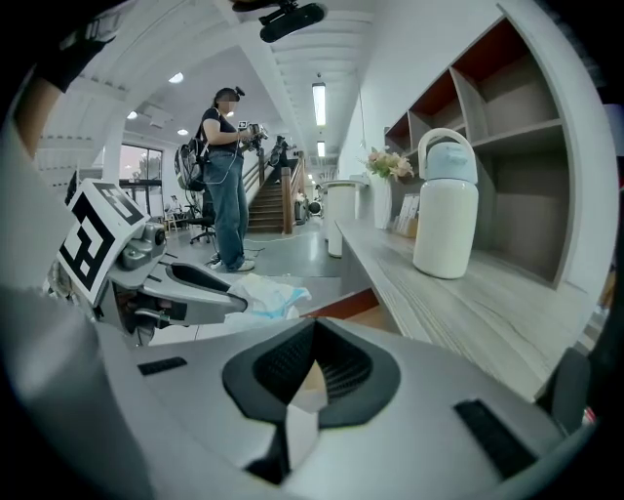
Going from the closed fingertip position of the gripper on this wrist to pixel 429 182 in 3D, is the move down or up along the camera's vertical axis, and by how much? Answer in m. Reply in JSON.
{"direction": "up", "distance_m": 0.143}

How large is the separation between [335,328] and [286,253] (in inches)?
67.26

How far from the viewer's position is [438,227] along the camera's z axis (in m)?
0.158

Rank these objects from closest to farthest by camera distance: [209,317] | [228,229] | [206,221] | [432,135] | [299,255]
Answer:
1. [209,317]
2. [432,135]
3. [228,229]
4. [299,255]
5. [206,221]

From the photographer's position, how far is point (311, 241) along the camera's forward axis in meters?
2.288

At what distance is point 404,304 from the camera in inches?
4.96

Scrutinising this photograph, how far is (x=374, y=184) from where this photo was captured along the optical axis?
4.416 ft

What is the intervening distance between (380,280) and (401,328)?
0.264 ft

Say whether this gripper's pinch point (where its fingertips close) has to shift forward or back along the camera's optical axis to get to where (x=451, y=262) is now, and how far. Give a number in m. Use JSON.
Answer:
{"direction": "forward", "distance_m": 0.047}

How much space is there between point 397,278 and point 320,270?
42.58 inches

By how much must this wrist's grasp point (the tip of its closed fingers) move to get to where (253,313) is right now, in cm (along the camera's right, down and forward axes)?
(-5.1, 1.0, 1.9)

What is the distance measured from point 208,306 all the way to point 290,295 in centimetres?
7.8

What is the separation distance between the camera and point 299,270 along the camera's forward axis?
4.207 feet

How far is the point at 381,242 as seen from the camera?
14.13 inches

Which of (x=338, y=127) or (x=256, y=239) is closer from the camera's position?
(x=256, y=239)

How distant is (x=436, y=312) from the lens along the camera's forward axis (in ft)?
0.356

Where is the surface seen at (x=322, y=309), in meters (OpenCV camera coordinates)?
(0.015, 0.144, 0.328)

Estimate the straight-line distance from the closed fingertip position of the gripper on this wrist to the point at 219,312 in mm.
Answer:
85

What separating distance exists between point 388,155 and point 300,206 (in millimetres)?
3607

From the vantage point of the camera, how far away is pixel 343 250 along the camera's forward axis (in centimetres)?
96.6

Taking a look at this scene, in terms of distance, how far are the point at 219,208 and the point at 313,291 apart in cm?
98.1

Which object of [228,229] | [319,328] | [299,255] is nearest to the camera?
[319,328]

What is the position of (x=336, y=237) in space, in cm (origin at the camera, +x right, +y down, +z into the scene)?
(21.5, -9.7, 147.5)

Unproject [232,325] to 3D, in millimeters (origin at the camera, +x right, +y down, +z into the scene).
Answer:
(-77, 73, 117)

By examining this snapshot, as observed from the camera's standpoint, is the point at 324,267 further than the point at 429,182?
Yes

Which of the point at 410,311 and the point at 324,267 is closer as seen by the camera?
the point at 410,311

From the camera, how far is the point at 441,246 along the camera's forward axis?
0.521 ft
